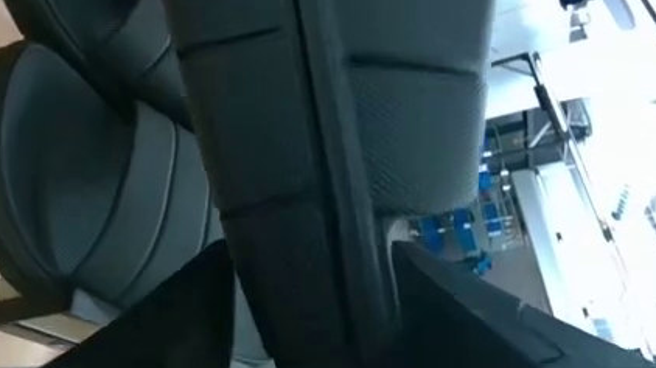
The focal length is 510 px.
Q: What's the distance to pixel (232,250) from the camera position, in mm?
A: 88
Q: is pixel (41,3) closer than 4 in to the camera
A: no
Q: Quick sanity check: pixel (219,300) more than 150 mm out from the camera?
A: no
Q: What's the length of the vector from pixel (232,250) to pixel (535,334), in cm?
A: 4.8
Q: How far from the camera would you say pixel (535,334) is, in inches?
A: 2.8
